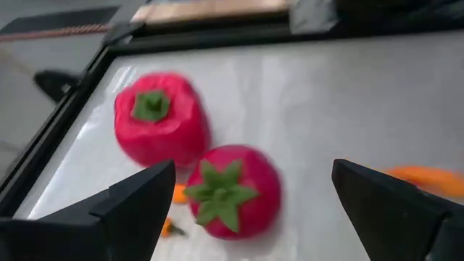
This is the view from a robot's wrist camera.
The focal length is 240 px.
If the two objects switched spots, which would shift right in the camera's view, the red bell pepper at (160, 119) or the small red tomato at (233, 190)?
the red bell pepper

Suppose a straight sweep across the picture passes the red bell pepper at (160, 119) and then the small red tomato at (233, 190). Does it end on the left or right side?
right

